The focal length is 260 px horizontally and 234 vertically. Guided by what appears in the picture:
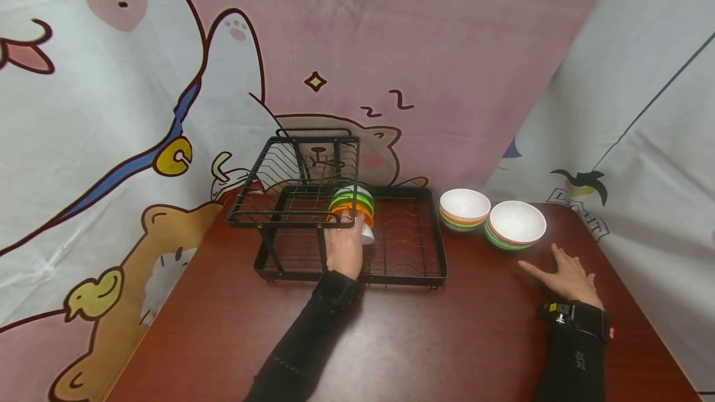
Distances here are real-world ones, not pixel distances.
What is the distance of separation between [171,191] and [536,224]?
2.626 feet

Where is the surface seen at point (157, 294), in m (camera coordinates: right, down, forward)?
(-0.455, 0.232, 0.584)

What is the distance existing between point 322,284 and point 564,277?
47.8 cm

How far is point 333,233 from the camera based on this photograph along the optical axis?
52.4 centimetres

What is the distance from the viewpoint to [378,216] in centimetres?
71.6

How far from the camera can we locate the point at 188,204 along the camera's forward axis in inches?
24.11

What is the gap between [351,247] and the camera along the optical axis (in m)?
0.50

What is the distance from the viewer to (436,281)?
0.55m

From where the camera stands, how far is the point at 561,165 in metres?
0.63

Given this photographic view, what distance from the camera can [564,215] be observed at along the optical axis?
71.9cm

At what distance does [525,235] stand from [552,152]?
0.23 metres

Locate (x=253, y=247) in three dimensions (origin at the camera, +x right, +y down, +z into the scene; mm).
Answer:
(-276, 132, 673)

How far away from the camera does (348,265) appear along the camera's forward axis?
0.48m

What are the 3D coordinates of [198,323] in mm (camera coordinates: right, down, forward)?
(-332, 278, 533)

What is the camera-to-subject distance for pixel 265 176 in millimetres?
798

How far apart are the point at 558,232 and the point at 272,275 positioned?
74.2 centimetres

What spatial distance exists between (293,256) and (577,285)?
0.60m

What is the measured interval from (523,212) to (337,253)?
0.42m
